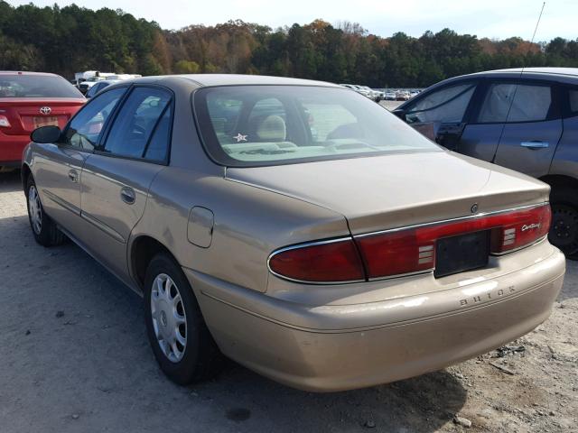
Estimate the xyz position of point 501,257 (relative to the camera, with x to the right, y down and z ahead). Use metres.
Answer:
(0.95, 0.18, 2.38)

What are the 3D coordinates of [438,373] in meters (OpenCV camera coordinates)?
(0.81, 0.85, 2.91)

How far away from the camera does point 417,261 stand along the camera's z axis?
2109 mm

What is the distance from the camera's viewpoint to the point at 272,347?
6.82 ft

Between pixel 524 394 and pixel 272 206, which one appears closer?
pixel 272 206

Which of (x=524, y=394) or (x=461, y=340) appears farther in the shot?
(x=524, y=394)

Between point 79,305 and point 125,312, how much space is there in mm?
380

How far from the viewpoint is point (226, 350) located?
7.72 feet

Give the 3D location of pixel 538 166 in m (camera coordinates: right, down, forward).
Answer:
(2.22, -0.44, 4.73)

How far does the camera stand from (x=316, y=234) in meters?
1.98

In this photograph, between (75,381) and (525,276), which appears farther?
(75,381)

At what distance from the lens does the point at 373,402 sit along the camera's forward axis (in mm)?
2625

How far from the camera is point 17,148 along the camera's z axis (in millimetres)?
7242

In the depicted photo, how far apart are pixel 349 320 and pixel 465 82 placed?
4220 mm

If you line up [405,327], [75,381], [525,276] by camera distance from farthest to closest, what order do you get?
1. [75,381]
2. [525,276]
3. [405,327]

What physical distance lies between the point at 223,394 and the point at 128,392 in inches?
19.0

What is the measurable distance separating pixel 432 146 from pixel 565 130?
2.20 m

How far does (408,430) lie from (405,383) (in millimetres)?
406

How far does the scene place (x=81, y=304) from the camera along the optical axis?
3.78 metres

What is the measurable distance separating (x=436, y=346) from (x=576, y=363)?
55.6 inches

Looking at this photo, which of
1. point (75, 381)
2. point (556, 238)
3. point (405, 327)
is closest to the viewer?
point (405, 327)

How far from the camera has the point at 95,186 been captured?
3.46m

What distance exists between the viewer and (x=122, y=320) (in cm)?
353
